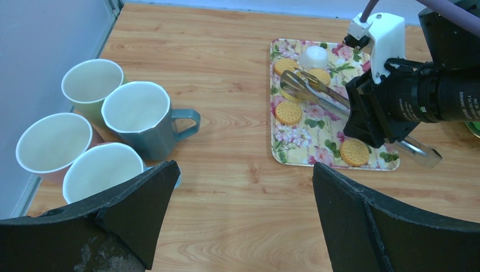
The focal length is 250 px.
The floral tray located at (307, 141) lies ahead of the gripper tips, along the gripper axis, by 18.0 cm.
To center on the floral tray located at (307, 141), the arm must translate right.
